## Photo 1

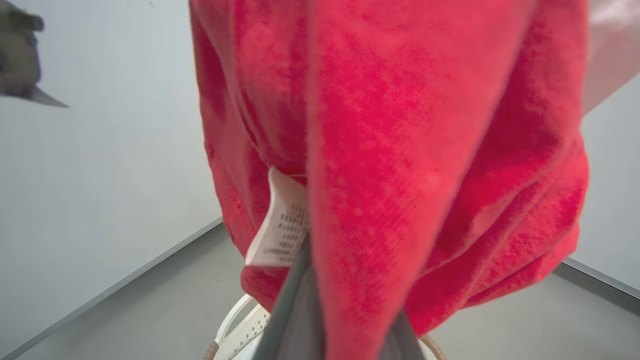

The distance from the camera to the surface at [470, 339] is 0.496 m.
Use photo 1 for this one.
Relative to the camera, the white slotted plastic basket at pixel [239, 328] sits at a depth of 0.421 m.
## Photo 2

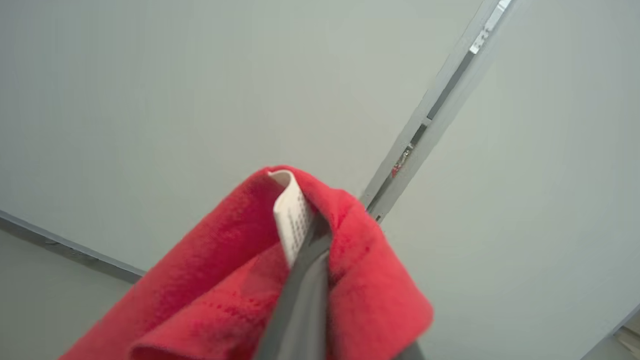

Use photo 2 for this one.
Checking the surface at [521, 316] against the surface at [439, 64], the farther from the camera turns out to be the surface at [521, 316].
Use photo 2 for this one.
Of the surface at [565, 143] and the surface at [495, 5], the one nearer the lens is the surface at [495, 5].
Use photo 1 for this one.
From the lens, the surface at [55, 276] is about 0.443 m away.
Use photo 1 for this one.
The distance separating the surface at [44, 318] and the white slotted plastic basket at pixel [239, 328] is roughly 0.356 m.
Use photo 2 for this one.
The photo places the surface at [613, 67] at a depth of 0.558 m.
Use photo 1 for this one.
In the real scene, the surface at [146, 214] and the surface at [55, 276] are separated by 0.163 m, point to point.
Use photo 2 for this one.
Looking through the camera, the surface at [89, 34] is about 0.521 m away.
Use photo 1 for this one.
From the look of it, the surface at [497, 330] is 0.507 m from the camera.
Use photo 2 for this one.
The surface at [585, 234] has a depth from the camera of 0.701 m.
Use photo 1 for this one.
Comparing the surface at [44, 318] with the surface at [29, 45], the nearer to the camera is the surface at [29, 45].
